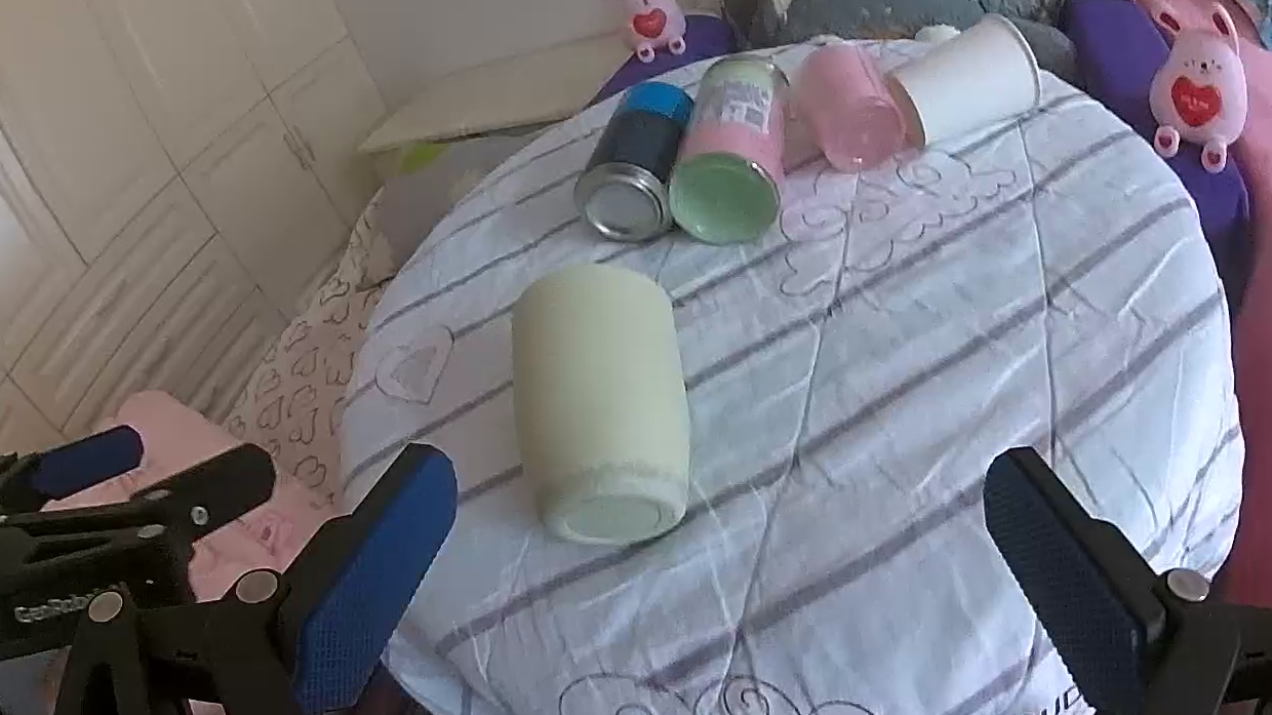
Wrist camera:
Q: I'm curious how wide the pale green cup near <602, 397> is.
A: 71 millimeters.
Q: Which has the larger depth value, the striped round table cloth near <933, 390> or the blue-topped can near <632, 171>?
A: The blue-topped can.
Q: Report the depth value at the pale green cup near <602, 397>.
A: 233 millimeters.
